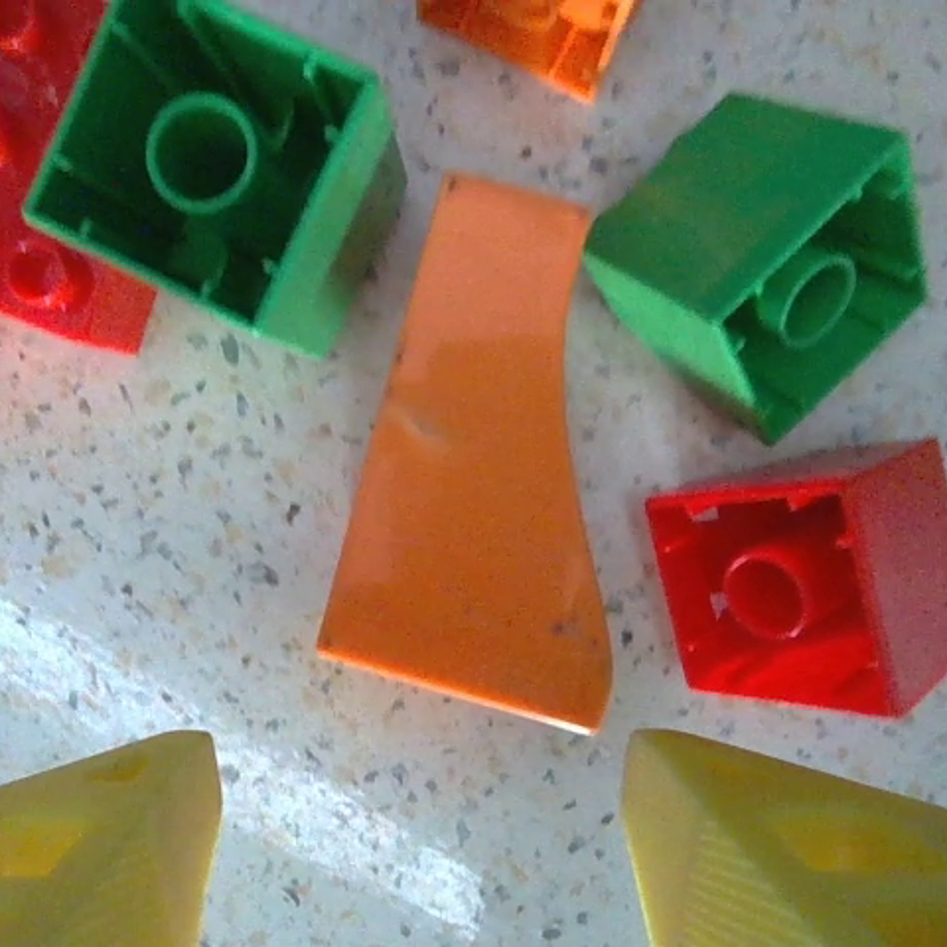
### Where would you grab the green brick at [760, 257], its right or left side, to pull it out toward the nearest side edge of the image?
right

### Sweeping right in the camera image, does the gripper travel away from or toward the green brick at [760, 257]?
toward

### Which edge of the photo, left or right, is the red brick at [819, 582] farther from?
left

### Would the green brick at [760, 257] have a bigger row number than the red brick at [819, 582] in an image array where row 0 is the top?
no

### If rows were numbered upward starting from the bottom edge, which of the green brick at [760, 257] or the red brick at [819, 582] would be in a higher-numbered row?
the green brick

